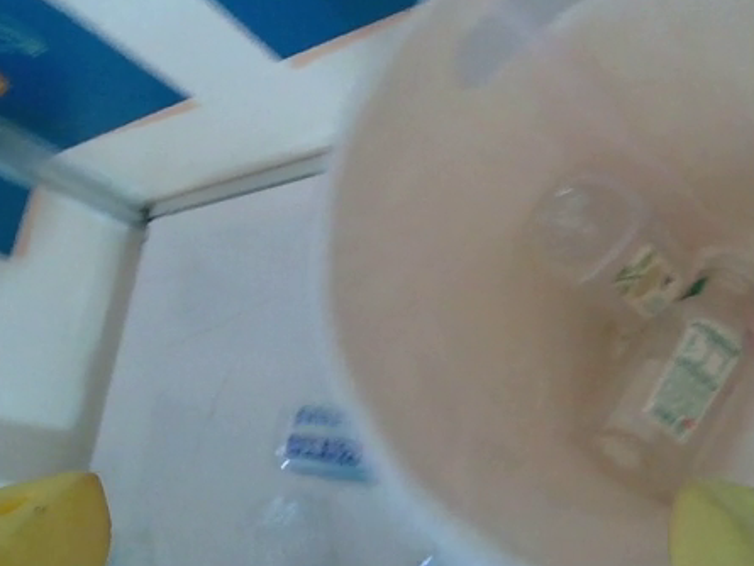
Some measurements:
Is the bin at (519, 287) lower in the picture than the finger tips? No
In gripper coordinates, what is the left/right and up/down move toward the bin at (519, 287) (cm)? Right 7.1 centimetres, then down 9.8 centimetres
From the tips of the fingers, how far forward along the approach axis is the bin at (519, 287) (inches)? 9.8 inches
